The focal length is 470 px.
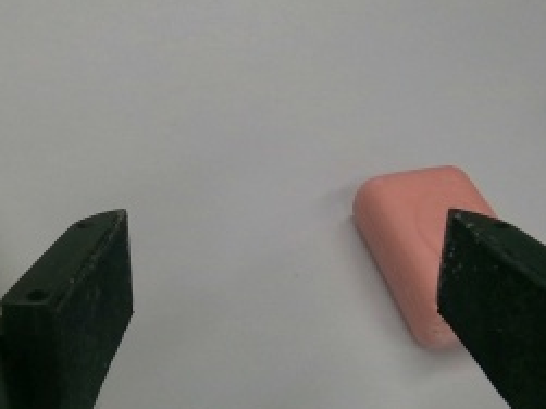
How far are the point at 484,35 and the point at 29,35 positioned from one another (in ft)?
1.048

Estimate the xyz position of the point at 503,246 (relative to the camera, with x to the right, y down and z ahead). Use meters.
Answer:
(0.040, 0.008, 0.086)

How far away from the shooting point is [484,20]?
376 mm

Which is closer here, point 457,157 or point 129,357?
point 129,357

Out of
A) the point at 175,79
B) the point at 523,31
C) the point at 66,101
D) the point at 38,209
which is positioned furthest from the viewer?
the point at 523,31

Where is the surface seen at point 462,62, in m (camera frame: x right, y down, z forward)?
(0.129, -0.097, 0.335)

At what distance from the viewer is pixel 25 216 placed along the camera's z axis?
0.684 ft

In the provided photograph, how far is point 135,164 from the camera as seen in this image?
23.7cm

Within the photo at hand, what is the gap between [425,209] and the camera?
20.6 centimetres

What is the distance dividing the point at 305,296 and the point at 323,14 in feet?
0.776

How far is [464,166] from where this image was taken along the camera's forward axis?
0.267m

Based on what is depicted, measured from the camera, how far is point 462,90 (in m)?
0.312

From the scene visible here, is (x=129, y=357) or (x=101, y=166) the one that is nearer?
(x=129, y=357)

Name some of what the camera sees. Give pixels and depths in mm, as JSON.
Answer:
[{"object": "soap", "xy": [416, 236], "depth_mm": 197}]

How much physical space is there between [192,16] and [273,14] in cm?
5.9

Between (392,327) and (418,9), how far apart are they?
274 millimetres

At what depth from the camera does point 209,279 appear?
0.202 m

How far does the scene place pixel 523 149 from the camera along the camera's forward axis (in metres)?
0.283
